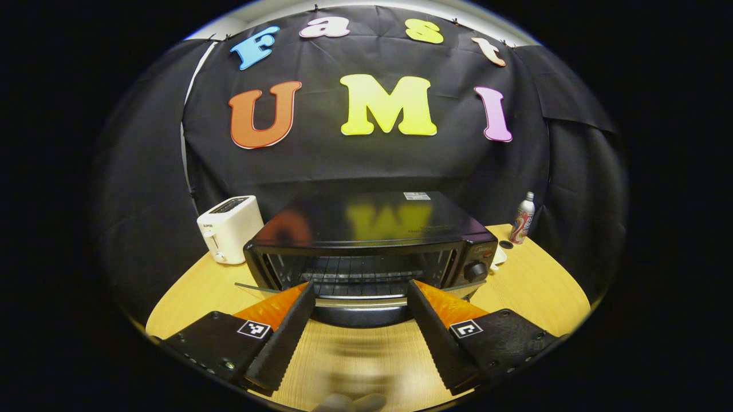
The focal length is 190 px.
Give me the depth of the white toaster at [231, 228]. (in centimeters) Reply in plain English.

Along the camera's viewing axis, the white toaster at [231, 228] is 36.0 centimeters out.

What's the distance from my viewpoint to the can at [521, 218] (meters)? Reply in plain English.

The estimated depth of the can at [521, 218] from the camera is 0.399 meters.

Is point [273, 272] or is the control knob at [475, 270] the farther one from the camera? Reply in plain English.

Between point [273, 272] and the control knob at [475, 270], the object deeper in the scene is point [273, 272].

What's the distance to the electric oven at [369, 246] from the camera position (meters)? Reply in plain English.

The camera is separated from the electric oven at [369, 246] by 0.184 meters.

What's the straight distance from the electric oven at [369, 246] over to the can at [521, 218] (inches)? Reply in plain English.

A string stretched from the electric oven at [369, 246] to the can at [521, 218] would measure 20.3 inches.

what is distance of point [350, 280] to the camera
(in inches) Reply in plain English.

Point [350, 280] is at a depth of 12.4 inches.

